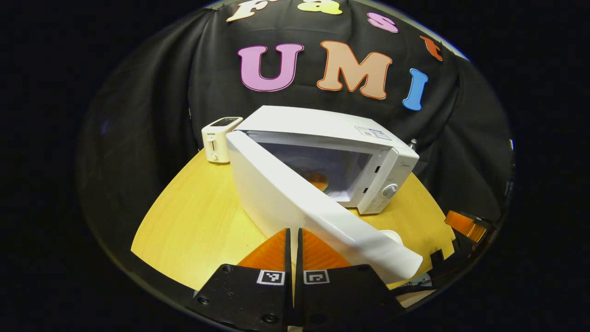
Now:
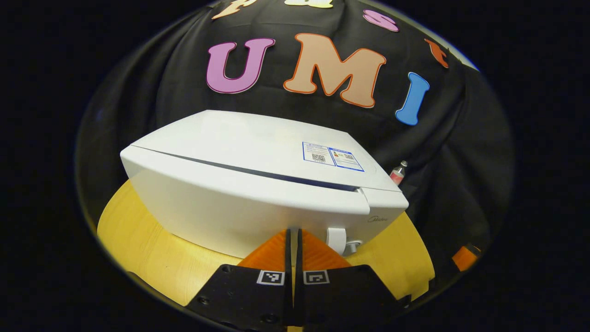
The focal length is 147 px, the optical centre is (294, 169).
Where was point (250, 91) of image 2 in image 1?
[287, 89]
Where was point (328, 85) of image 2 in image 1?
[351, 84]
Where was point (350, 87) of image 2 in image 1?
[367, 84]
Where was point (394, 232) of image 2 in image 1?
[413, 194]
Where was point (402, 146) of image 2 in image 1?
[410, 127]
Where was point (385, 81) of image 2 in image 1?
[392, 77]
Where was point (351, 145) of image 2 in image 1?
[379, 127]
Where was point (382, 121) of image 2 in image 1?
[393, 108]
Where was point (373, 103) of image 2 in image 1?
[385, 95]
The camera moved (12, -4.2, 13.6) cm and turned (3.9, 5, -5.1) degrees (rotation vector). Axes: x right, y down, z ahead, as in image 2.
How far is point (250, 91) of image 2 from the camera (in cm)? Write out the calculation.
In image 1: (287, 89)
Lens distortion: too large to triangulate
Estimated depth: about 47.8 cm
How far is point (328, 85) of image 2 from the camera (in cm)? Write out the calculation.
In image 1: (351, 84)
Lens distortion: too large to triangulate
Estimated depth: about 43.6 cm
